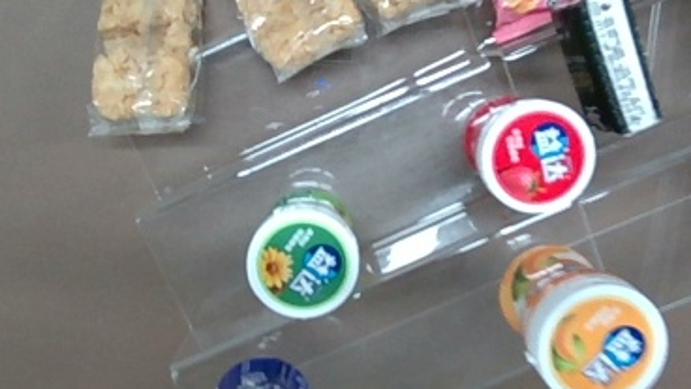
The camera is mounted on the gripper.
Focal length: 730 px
Q1. Check whether the green gum near (305, 264) measures more than 8 cm from side to side. Answer yes or no.
A1. no

